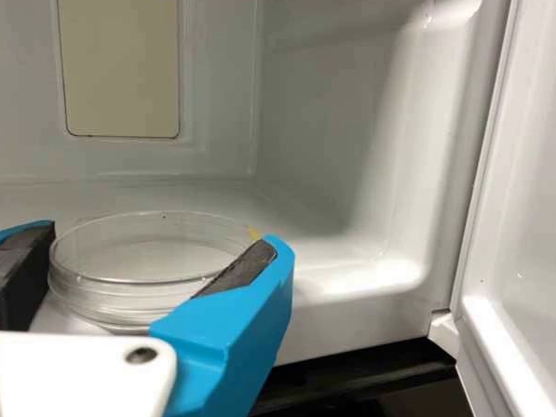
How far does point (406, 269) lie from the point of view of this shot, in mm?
Around 221mm.
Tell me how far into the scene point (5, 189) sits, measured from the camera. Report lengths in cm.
Somewhere near 35.8cm.
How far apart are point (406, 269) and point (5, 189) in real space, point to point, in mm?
Approximately 334mm.
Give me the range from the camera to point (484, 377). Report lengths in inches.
Roughly 6.6in.
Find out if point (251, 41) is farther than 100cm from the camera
No.
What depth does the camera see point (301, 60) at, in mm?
The depth is 343mm.
